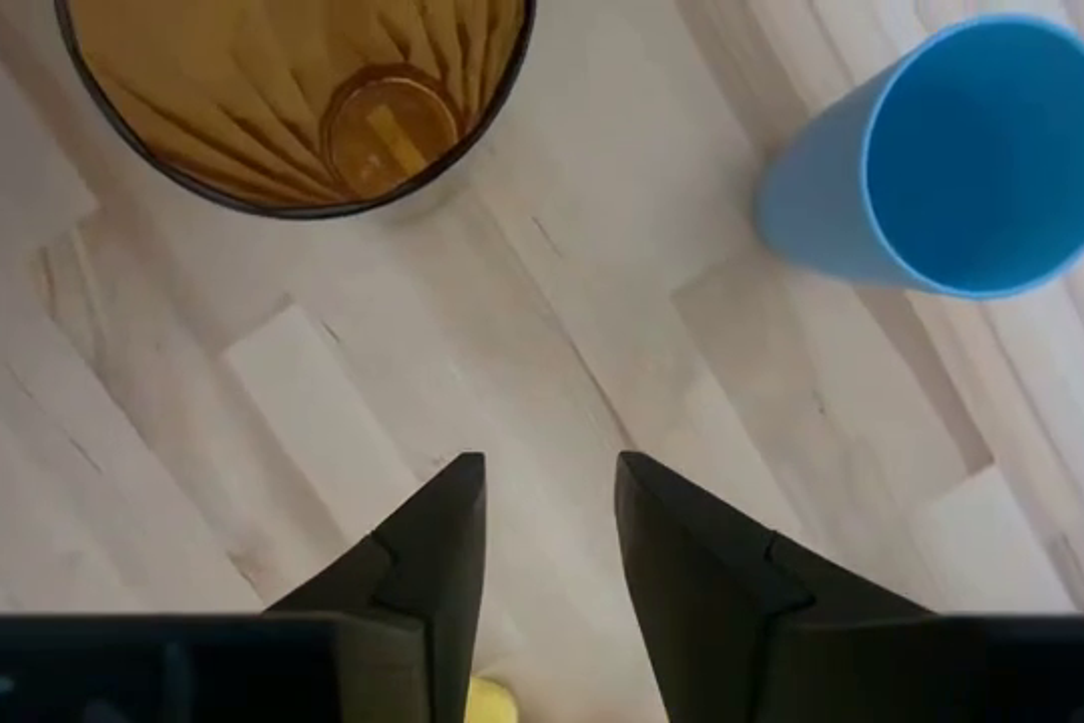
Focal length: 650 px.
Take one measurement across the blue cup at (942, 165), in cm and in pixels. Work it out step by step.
Physical size ~ 7.8 cm
Edges: (880, 73), (1028, 291)
Size in the image = sqrt((1028 - 880)**2 + (291 - 73)**2) = 263 px
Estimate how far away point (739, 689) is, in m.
0.065
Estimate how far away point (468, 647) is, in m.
0.087
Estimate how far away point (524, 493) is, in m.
0.297
